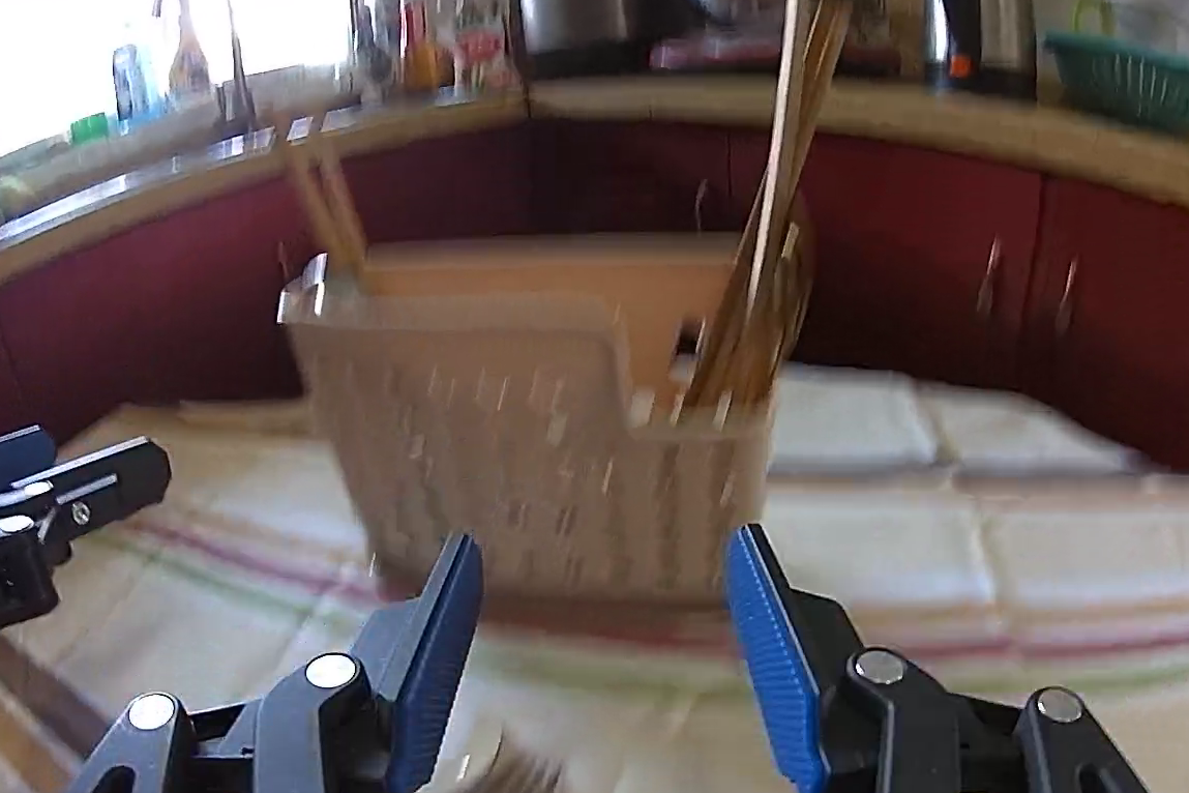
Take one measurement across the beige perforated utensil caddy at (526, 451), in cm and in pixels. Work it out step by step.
True size ≈ 14.3 cm
Edges: (522, 241), (529, 591)
Apparent size = √((529 - 522)² + (591 - 241)²) = 350 px
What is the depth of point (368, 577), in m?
0.290
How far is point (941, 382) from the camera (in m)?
0.579
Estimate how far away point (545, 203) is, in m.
0.938
